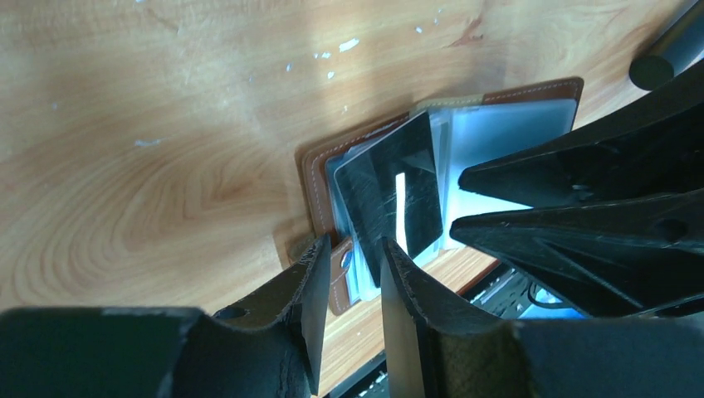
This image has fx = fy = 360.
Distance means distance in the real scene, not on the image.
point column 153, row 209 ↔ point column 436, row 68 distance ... 14 centimeters
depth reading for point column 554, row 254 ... 16 centimeters
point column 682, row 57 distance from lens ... 31 centimeters
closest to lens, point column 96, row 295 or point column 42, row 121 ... Point column 42, row 121
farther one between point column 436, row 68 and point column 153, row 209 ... Point column 436, row 68
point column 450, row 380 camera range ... 5 centimeters
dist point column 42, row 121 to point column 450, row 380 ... 11 centimeters
